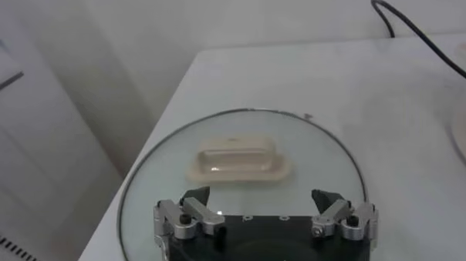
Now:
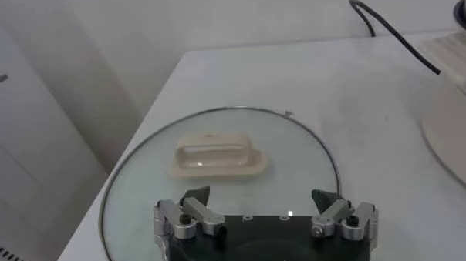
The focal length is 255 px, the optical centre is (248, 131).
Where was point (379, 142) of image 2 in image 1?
[405, 147]
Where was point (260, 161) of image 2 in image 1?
[284, 166]
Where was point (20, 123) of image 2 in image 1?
[36, 121]
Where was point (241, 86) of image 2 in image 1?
[258, 87]
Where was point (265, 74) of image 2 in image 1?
[282, 75]
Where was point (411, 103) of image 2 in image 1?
[438, 107]
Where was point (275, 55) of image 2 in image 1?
[292, 56]
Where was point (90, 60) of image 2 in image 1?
[104, 59]
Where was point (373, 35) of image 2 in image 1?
[393, 36]
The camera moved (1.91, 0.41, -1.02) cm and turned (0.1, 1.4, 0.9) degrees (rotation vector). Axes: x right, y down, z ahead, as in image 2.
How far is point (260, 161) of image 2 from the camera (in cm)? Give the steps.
Same point in image 1: (284, 166)
Lens distortion: small
Corrected for the turn = (284, 166) rotated by (-0.1, -1.4, -0.9) degrees = (278, 166)
Parallax in x = 278 - 260 = 18 px
Pixels from centre = 278 - 248 = 30 px
Depth = (focal length · move right - pixels from centre · move ahead) / parallax = (255 · 1.91 - 30 · (-1.02)) / 18 = (487.05 - (-30.6)) / 18 = 517.65 / 18 = 28.8 cm
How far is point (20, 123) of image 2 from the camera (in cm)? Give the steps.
Same point in image 1: (36, 121)
Lens distortion: small
Corrected for the turn = (36, 121) rotated by (-0.1, -1.4, -0.9) degrees = (25, 125)
Parallax in x = 25 - 20 = 5 px, too small to triangulate
Depth by eye ≈ 48.9 cm
